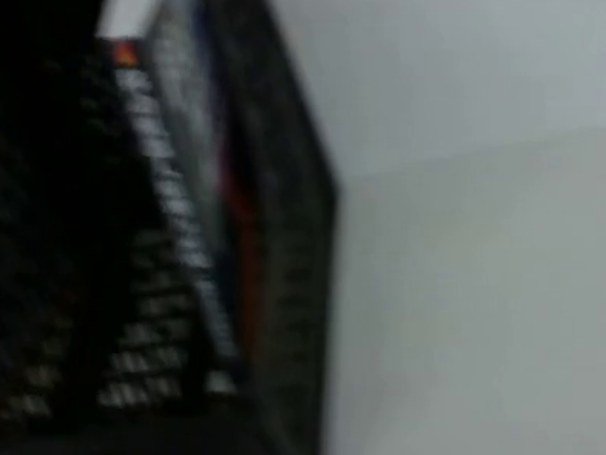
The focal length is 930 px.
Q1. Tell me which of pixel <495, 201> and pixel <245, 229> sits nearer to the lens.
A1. pixel <245, 229>

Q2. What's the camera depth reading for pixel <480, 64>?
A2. 0.599m

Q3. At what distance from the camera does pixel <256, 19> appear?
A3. 0.535m

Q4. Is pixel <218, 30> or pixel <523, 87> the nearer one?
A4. pixel <218, 30>

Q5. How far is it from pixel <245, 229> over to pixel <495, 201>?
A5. 0.200m

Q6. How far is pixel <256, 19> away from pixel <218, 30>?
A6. 0.081m

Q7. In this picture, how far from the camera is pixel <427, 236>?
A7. 0.583m

